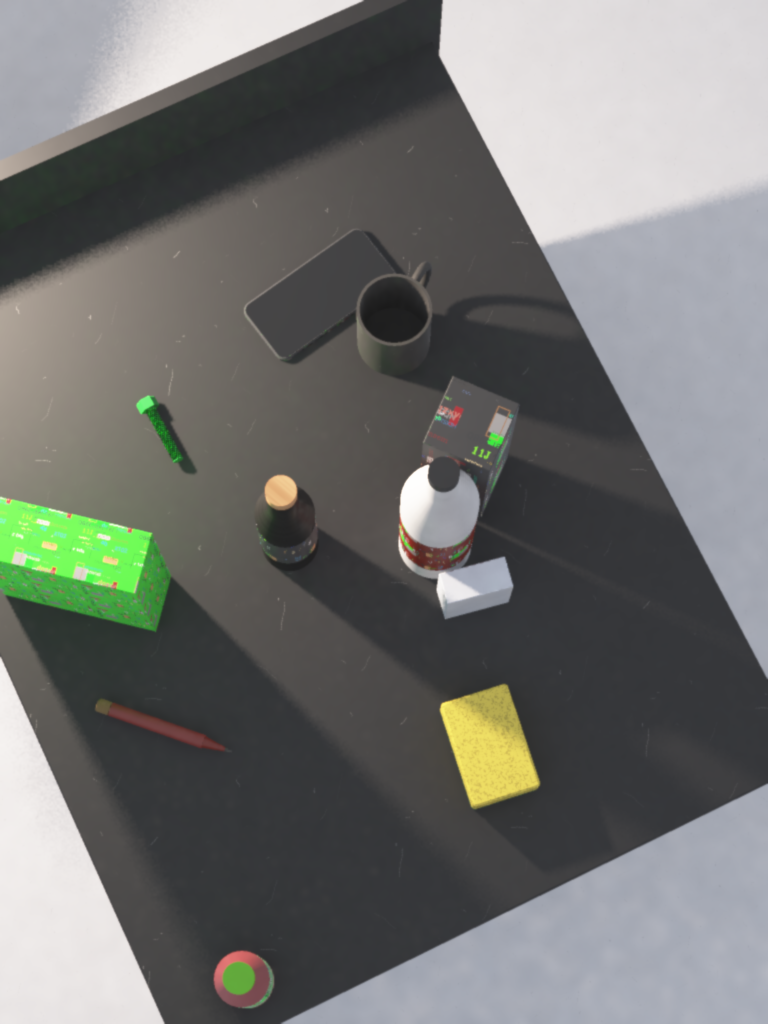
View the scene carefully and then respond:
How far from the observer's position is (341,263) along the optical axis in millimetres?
2358

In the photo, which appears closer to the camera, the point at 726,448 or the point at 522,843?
the point at 522,843

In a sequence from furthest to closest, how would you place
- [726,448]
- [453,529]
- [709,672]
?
[726,448] > [709,672] > [453,529]

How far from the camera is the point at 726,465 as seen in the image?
10.502ft

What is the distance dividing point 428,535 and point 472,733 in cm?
23.5

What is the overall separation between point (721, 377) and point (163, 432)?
1.18 meters

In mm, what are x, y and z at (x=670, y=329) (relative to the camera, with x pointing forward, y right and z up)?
(3248, 425, 271)

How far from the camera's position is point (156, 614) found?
2247 mm

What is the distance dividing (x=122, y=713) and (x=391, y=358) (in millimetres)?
460

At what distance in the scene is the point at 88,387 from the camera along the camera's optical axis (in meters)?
2.33

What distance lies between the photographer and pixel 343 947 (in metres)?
2.20

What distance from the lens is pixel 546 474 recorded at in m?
2.31

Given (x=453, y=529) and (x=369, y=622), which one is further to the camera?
(x=369, y=622)

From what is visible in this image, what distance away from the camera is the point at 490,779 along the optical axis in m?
2.20

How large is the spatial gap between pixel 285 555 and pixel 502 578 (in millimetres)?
220

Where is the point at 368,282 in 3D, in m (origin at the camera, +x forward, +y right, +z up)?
(2.353, -0.017, 0.247)

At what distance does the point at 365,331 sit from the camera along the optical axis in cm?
223.9
